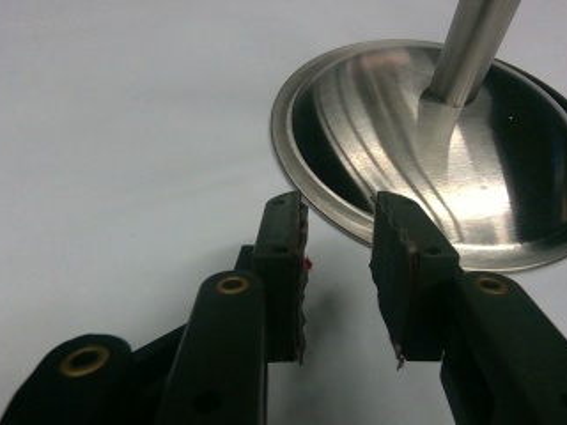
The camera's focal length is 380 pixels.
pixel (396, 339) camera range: 8.0 centimetres
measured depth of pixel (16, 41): 20.4 centimetres
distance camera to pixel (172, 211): 13.7 centimetres
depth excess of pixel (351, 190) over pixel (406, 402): 3.9 centimetres
